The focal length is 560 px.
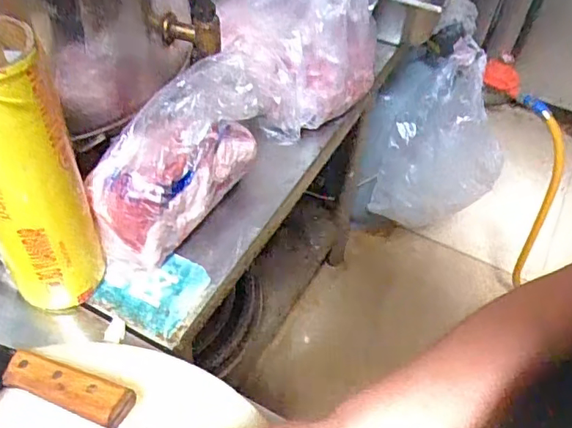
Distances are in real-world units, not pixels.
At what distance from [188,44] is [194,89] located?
75 mm

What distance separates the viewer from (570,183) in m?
1.813

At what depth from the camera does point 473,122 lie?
1164mm

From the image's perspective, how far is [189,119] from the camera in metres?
0.576

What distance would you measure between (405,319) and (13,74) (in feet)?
4.595

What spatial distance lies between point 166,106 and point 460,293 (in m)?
1.276

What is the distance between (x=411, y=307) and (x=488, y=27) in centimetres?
77.8

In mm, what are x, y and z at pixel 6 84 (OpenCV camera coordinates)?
(-188, -87, 376)

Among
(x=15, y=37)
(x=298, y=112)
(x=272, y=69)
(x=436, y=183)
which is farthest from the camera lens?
(x=436, y=183)

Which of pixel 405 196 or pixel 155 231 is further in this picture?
pixel 405 196

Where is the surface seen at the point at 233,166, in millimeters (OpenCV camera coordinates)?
(-58, -53, 620)

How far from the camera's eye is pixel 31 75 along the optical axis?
1.280 feet

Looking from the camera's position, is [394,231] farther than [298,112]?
Yes

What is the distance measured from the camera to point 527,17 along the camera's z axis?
1406 millimetres

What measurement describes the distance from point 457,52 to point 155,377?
0.953 metres

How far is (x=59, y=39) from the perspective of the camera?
538 mm

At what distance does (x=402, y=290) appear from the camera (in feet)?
5.182

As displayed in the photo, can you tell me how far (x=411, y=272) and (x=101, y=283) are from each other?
3.713 ft

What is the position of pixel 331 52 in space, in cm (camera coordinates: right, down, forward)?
(5.8, -20.6, 71.1)

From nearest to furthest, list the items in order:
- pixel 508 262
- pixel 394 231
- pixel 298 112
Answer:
1. pixel 298 112
2. pixel 394 231
3. pixel 508 262

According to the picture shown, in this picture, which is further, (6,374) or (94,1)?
(94,1)

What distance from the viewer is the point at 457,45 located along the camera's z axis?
114.6 centimetres

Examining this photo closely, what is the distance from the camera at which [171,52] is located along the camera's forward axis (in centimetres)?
62.1
